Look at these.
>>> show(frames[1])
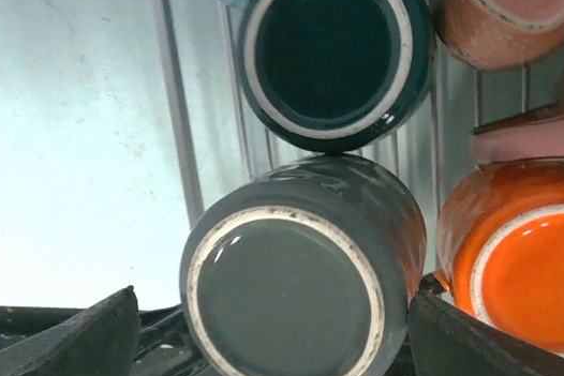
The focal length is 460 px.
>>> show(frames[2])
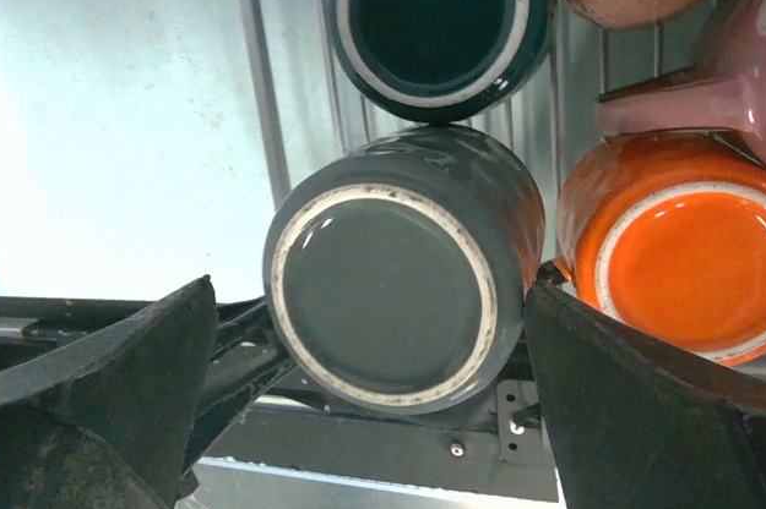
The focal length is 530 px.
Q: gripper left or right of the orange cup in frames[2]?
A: Left
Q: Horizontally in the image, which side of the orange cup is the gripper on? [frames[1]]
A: Left
